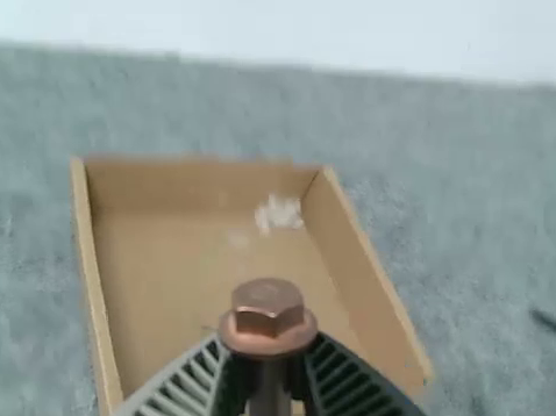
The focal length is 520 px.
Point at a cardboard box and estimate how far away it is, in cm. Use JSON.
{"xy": [170, 236], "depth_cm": 31.0}
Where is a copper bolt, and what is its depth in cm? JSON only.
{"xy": [269, 325], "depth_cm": 10.8}
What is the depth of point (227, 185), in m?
0.32
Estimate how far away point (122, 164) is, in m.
0.28
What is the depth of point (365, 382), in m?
0.10
